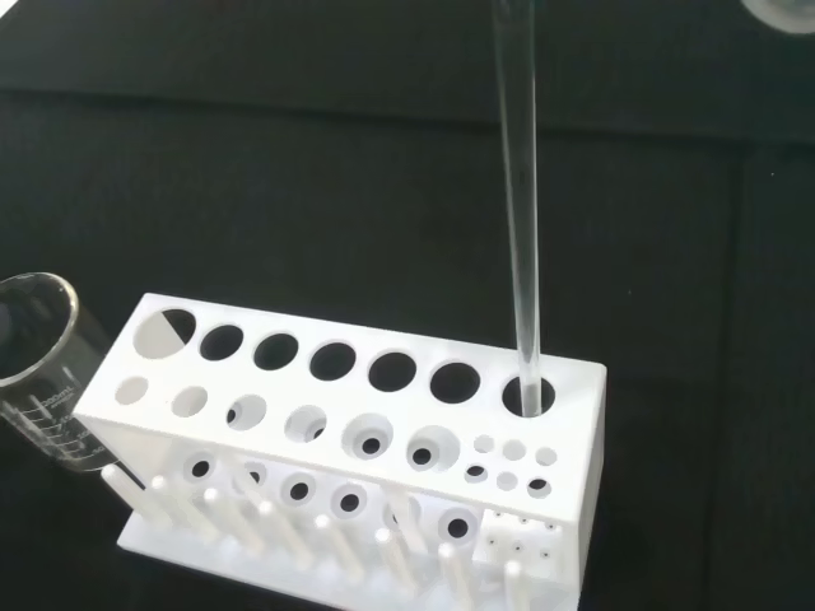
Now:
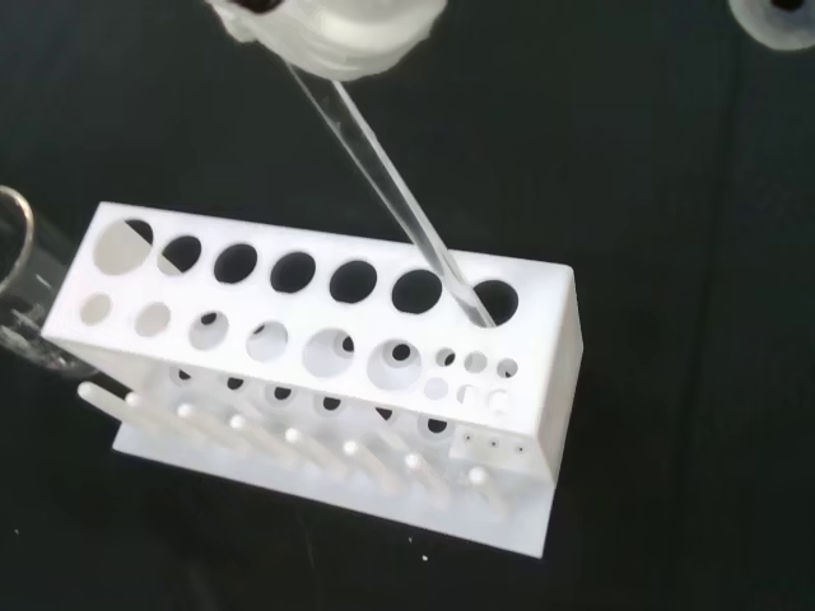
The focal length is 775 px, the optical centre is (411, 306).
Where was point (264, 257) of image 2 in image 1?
[304, 347]
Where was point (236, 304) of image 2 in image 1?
[275, 388]
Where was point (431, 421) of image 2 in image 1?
[452, 524]
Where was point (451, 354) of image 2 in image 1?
[489, 442]
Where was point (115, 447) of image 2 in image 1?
[119, 542]
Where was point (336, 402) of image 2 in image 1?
[355, 502]
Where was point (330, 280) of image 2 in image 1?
[369, 369]
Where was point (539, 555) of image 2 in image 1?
out of view
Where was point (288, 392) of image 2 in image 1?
[306, 490]
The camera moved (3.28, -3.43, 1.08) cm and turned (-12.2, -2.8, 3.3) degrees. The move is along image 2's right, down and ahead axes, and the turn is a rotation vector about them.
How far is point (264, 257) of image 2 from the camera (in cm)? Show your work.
Match in image 1: (304, 347)
Lens distortion: small
Corrected for the turn = (304, 347) rotated by (12.2, 2.8, -3.3) degrees = (339, 186)
Disparity in x = 339 - 264 = 75 px
Pixels from centre = 339 - 411 = -72 px
Depth = (focal length * move right - pixels from centre * move ahead) / disparity = (775 * 3.28 - (-72) * 1.08) / 75 = (2542 - (-77.76)) / 75 = 2619.76 / 75 = 34.9 cm
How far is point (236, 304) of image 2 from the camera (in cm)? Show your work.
Match in image 1: (275, 388)
Lens distortion: small
Corrected for the turn = (275, 388) rotated by (12.2, 2.8, -3.3) degrees = (314, 229)
Disparity in x = 314 - 236 = 78 px
Pixels from centre = 314 - 411 = -97 px
Depth = (focal length * move right - pixels from centre * move ahead) / disparity = (775 * 3.28 - (-97) * 1.08) / 78 = (2542 - (-104.76)) / 78 = 2646.76 / 78 = 33.9 cm
